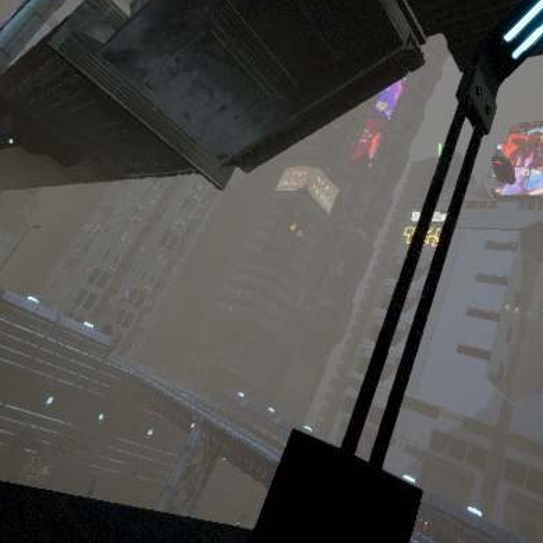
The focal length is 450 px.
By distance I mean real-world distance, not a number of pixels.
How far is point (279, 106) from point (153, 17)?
3.59 metres

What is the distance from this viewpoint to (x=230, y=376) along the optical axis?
7534cm

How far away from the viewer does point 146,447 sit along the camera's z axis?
165 feet

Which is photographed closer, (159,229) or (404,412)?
(159,229)

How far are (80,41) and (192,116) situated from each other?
10.00 ft

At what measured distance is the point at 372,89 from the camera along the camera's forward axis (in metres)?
10.9

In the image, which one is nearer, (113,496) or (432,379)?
(113,496)

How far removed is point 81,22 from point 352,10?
6.13m

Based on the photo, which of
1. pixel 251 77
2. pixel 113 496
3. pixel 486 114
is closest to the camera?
pixel 486 114

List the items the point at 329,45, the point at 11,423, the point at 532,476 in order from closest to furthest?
the point at 329,45, the point at 11,423, the point at 532,476

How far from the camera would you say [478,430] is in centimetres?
6527

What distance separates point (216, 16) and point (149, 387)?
40.4m

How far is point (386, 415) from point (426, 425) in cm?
7102

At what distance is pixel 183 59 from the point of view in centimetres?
1000

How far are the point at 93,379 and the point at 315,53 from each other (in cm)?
4293

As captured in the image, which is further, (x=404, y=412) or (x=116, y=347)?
(x=404, y=412)

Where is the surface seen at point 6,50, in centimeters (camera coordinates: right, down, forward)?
(-830, -695, 1342)

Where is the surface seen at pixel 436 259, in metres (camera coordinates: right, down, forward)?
(1.14, -0.10, 3.05)

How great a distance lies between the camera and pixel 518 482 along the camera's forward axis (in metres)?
57.5

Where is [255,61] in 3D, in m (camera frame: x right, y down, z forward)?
(-0.38, -5.02, 10.05)

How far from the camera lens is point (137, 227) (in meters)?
61.1

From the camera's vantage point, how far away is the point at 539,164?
7283 cm

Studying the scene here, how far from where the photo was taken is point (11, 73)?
14.5 m
